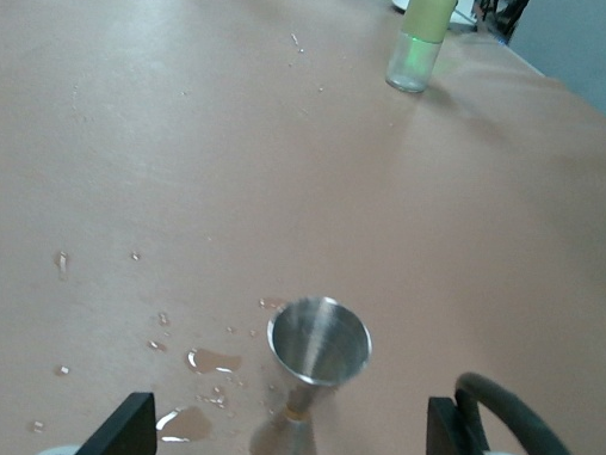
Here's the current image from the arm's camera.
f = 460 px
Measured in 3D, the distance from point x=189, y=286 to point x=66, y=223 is 12.5 centimeters.
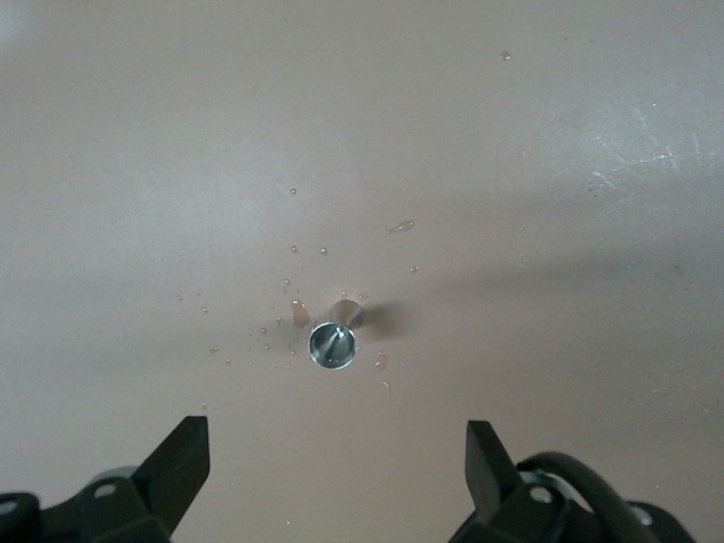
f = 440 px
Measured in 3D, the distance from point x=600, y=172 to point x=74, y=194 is 63.7 centimeters.
